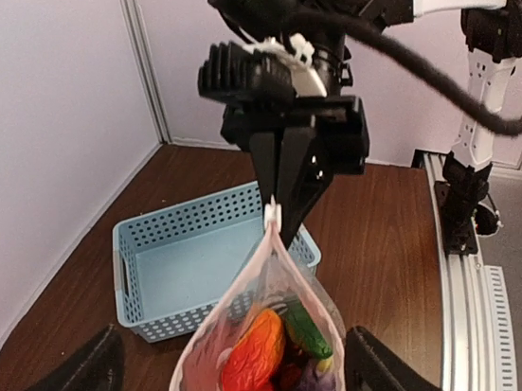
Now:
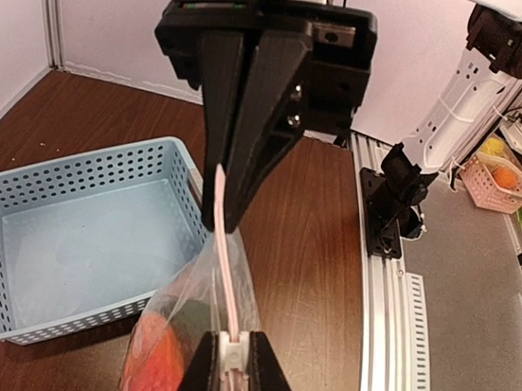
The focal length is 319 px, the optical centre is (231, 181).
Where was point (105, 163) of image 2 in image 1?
[215, 205]
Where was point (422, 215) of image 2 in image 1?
[497, 212]
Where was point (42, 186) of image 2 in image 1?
[167, 227]
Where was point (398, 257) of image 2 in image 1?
[475, 252]
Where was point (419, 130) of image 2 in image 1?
[461, 135]
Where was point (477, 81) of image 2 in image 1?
[488, 77]
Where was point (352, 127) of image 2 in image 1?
[423, 149]
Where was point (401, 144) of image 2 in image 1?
[451, 152]
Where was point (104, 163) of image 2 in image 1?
[214, 205]
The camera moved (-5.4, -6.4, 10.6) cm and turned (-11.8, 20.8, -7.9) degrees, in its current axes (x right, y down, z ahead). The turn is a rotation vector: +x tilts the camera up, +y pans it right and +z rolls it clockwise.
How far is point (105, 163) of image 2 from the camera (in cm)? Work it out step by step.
Same point in image 1: (215, 205)
Lens distortion: too large to triangulate
Estimated depth ≈ 41.3 cm
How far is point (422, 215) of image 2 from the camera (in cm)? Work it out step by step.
Same point in image 1: (497, 212)
Lens distortion: too large to triangulate
Estimated depth ≈ 55.5 cm
